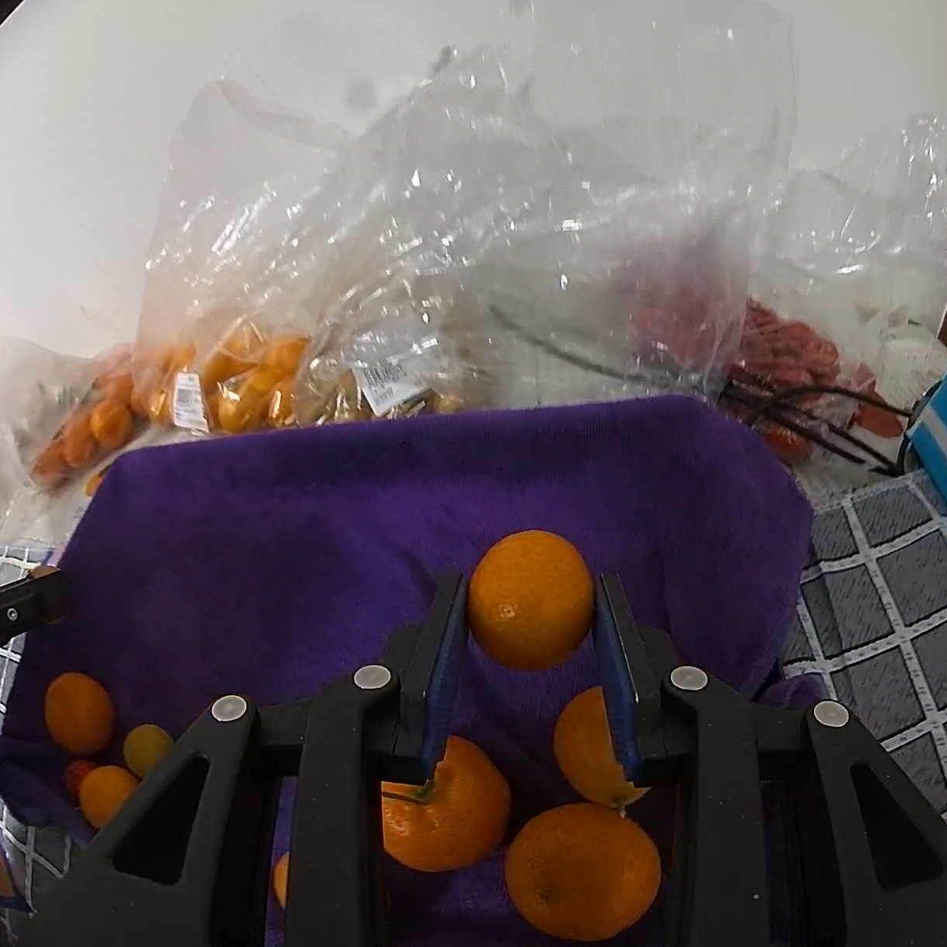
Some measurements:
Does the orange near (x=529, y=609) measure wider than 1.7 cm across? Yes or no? yes
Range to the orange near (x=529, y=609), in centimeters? 10.3 cm
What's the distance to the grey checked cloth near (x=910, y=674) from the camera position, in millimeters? 125 mm
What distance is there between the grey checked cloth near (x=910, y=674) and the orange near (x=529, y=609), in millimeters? 152 mm
